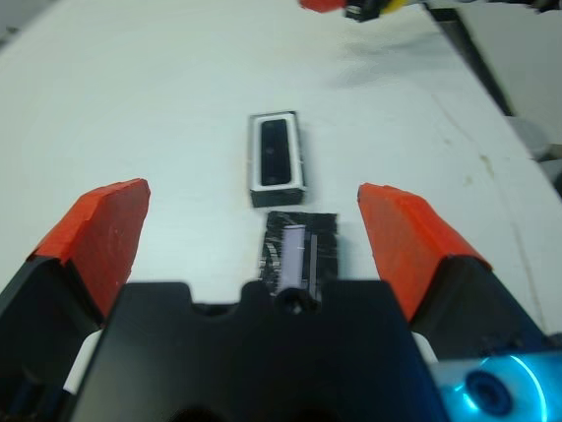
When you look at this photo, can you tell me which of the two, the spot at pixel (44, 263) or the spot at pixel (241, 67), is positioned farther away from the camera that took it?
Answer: spot at pixel (241, 67)
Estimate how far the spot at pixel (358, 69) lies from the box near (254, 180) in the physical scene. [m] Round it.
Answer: 0.25
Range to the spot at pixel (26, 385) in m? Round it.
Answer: 0.06
